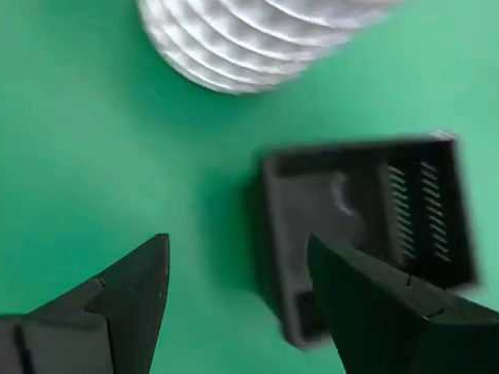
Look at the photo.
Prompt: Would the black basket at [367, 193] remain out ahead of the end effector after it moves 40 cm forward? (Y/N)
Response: N

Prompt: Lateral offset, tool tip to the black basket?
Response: 12.8 cm to the right

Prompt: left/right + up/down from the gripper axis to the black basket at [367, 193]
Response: 12.8 cm to the right, 4.9 cm down

